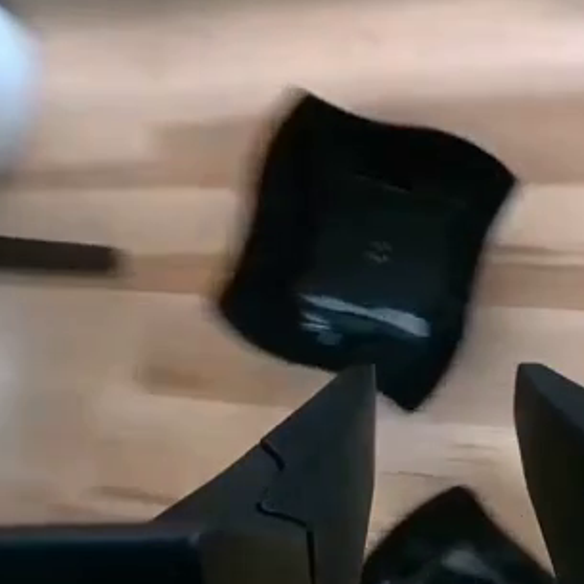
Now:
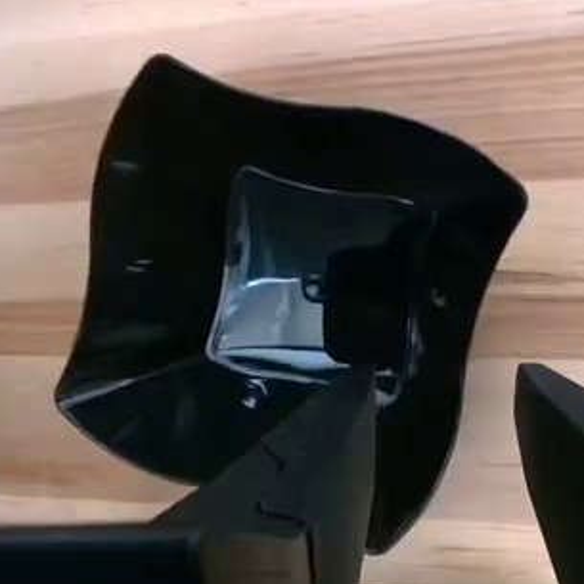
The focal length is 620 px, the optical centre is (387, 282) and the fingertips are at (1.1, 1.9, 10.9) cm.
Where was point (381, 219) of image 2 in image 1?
[429, 204]
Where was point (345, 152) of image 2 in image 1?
[410, 158]
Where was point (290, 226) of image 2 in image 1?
[366, 208]
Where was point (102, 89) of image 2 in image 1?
[249, 115]
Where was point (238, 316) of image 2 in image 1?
[327, 271]
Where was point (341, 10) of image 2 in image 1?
[414, 69]
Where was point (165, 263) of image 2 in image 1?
[284, 227]
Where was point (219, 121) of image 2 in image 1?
[334, 137]
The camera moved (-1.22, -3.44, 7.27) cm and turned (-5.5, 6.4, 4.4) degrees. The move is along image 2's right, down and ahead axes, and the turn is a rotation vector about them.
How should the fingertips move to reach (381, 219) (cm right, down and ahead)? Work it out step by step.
Same point in image 1: (429, 204)
Lens distortion: small
Corrected for the turn = (429, 204) rotated by (5.5, -6.4, -4.4) degrees = (351, 142)
Disparity in y = 142 - 219 = -77 px
Pixels from centre = 142 - 282 = -140 px
Depth = (focal length * move down - pixels from centre * move ahead) / disparity = (620 * (-3.44) - (-140) * 7.27) / (-77) = (-2132.8 - (-1017.8)) / (-77) = -1115 / (-77) = 14.5 cm
Right of the camera = (x - centre x) * depth / focal length = (381 - 387) * 14.5 / 620 = -0.1 cm
Down from the camera = (y - centre y) * depth / focal length = (219 - 282) * 14.5 / 620 = -1.5 cm
Offset = (right, down, depth) - fingertips = (-0.1, -1.5, 14.5) - (1.1, 1.9, 10.9) = (-1.2, -3.4, 3.6) cm
Would the fingertips close on that exact spot? no
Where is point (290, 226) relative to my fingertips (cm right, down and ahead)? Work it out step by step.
Same point in image 1: (366, 208)
Lens distortion: small
Corrected for the turn = (366, 208) rotated by (5.5, -6.4, -4.4) degrees = (287, 150)
Disparity in y = 150 - 226 = -76 px
Pixels from centre = 150 - 282 = -132 px
Depth = (focal length * move down - pixels from centre * move ahead) / disparity = (620 * (-3.44) - (-132) * 7.27) / (-76) = (-2132.8 - (-959.64)) / (-76) = -1173.16 / (-76) = 15.4 cm
Right of the camera = (x - centre x) * depth / focal length = (290 - 387) * 15.4 / 620 = -2.4 cm
Down from the camera = (y - centre y) * depth / focal length = (226 - 282) * 15.4 / 620 = -1.4 cm
Offset = (right, down, depth) - fingertips = (-2.4, -1.4, 15.4) - (1.1, 1.9, 10.9) = (-3.5, -3.3, 4.5) cm
Would the fingertips close on that exact spot? no
